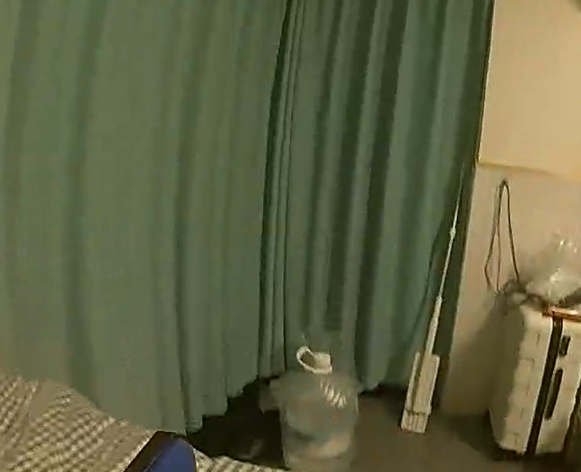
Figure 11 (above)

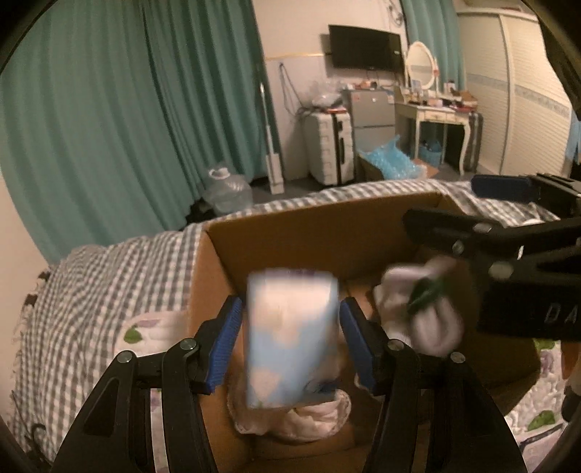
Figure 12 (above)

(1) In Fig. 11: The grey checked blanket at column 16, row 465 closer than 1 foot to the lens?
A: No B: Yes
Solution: A
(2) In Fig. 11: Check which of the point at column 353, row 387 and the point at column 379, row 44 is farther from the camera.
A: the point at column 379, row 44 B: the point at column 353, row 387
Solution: A
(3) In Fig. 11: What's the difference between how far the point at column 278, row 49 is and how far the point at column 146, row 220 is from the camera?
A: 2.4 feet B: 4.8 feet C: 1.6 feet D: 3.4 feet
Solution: A
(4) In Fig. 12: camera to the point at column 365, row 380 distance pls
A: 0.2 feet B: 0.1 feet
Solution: A
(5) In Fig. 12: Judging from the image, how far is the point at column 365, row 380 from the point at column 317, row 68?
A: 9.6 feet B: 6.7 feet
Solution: B
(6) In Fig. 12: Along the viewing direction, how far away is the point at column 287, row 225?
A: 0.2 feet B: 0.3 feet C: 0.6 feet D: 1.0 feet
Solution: C
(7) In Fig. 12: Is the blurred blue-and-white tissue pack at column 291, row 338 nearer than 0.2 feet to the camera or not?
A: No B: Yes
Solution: A
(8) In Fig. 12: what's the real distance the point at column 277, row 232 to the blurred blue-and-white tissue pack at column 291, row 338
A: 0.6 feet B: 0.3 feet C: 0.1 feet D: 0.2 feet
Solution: B
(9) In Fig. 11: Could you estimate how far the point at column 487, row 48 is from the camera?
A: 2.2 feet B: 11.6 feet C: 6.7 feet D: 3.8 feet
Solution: C
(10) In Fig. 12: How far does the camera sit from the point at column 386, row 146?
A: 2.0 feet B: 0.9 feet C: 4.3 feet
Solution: C
